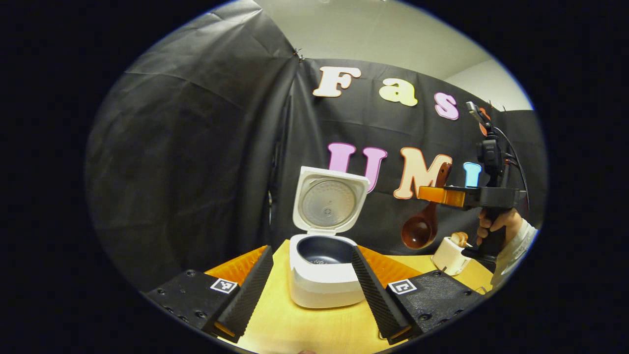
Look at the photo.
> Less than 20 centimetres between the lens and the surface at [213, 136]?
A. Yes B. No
B
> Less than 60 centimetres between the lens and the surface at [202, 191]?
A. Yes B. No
A
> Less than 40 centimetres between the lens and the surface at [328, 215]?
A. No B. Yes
A
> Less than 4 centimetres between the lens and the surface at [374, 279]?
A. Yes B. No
B
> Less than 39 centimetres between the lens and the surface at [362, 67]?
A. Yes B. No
B
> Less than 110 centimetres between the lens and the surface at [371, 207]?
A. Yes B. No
A
